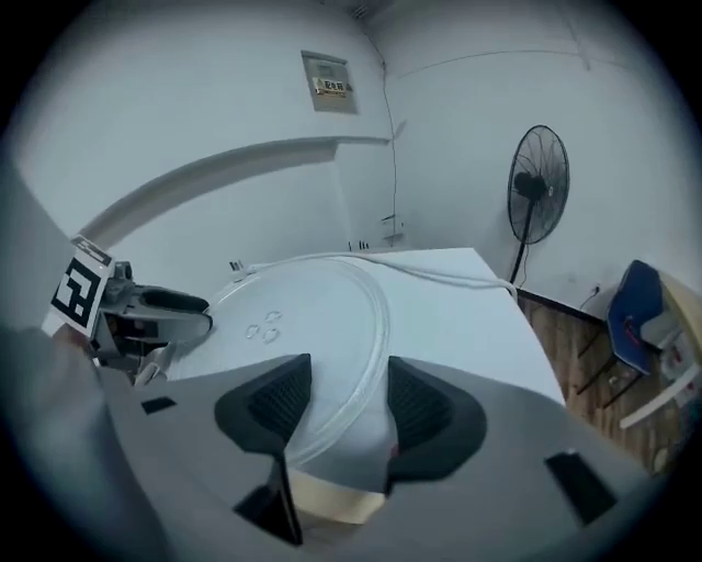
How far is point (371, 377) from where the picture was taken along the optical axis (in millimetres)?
107

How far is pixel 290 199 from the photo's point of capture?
1080 millimetres

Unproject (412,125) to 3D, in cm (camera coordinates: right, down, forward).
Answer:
(55.5, -136.4, 115.1)

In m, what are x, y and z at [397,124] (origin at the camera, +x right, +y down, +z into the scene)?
(0.435, -1.439, 1.226)

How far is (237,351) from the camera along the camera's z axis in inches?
5.65

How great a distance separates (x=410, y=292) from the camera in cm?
17.4

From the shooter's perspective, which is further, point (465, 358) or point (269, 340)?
point (269, 340)

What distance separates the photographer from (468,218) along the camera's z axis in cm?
124.7

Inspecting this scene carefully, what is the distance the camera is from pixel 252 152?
2.587 ft

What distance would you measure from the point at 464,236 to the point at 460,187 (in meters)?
0.445

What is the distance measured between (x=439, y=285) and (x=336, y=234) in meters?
1.352

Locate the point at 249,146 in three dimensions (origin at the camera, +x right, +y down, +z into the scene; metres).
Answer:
(-0.570, -0.718, 0.696)

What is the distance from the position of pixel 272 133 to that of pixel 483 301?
1.206 m

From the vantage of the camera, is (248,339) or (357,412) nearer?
(357,412)

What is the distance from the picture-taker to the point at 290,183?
1.045 metres

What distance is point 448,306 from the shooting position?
0.478 ft

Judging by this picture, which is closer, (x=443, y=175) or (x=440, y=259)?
(x=440, y=259)

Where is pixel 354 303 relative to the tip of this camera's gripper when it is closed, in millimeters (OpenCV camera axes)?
(10, -24, 62)

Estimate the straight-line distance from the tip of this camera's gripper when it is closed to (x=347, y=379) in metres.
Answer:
0.024

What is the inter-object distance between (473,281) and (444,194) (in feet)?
5.020

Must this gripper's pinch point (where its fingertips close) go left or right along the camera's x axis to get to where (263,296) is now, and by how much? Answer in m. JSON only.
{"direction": "left", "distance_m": 0.107}

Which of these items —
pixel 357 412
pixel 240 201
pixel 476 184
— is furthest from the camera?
pixel 476 184

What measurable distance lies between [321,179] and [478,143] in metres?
1.293

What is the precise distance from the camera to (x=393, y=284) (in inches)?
7.49

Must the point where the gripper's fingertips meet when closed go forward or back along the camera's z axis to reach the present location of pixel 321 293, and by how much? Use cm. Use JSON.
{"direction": "forward", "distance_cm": 7.6}

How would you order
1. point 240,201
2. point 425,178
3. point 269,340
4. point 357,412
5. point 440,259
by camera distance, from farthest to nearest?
point 425,178
point 240,201
point 440,259
point 269,340
point 357,412

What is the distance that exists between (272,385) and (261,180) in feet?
3.957
